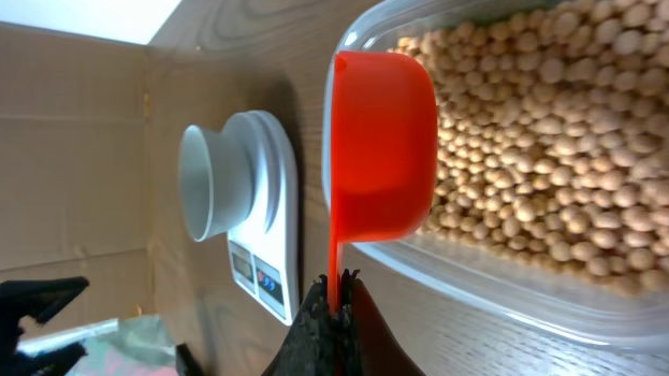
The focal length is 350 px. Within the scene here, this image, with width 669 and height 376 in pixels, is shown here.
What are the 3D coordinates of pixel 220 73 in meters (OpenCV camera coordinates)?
(-0.169, -0.170, 0.511)

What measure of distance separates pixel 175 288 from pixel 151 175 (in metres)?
0.355

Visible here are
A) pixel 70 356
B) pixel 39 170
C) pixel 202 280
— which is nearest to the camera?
pixel 70 356

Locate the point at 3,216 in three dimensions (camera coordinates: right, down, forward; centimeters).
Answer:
(-82.5, 7.1, 84.5)

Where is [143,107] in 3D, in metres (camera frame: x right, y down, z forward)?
(-0.560, -0.234, 1.002)

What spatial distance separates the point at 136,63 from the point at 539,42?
3.656 ft

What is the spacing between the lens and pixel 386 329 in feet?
0.232

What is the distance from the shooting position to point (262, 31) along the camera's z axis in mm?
400

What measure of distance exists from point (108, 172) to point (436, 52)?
106.3cm

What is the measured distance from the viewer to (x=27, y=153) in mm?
856

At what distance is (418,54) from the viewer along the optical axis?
6.35 inches

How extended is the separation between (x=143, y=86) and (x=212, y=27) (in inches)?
23.45

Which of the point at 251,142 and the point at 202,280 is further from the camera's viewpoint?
the point at 202,280

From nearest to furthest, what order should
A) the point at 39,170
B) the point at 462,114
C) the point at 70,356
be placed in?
the point at 462,114 → the point at 70,356 → the point at 39,170

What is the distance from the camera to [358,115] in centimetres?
9.0

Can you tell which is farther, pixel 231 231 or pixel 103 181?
pixel 103 181

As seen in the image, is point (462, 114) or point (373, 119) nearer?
point (373, 119)

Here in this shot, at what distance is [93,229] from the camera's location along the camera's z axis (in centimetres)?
96.4

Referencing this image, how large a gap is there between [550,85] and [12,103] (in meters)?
1.133

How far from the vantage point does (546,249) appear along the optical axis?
0.129 m

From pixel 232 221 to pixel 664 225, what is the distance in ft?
1.018

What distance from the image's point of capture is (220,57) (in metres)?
0.508

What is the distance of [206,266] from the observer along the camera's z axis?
2.017ft
